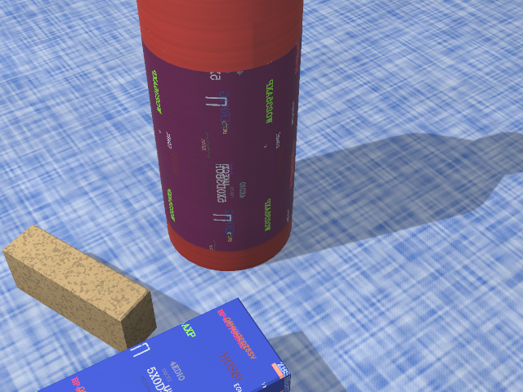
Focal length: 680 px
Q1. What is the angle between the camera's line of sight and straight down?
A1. 45 degrees

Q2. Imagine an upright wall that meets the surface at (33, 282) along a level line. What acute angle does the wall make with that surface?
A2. 0 degrees

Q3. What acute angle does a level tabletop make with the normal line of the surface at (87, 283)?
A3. 90 degrees

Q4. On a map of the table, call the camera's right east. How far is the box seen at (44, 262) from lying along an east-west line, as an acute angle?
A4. 33 degrees

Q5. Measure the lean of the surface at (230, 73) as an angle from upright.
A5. 2 degrees

